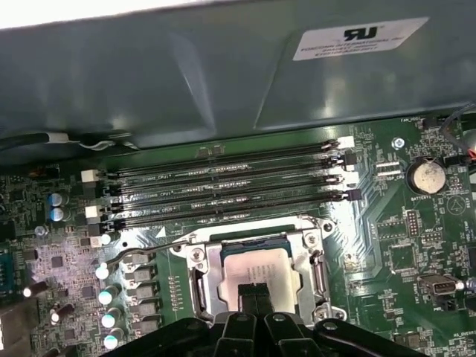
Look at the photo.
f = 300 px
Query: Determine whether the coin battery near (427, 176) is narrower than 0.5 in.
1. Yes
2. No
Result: 2. No
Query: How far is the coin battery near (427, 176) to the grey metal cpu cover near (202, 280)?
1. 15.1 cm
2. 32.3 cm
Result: 1. 15.1 cm
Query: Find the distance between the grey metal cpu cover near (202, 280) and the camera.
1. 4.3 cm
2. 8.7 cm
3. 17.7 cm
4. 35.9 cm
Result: 3. 17.7 cm
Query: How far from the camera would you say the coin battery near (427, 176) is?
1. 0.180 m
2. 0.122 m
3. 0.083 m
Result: 1. 0.180 m
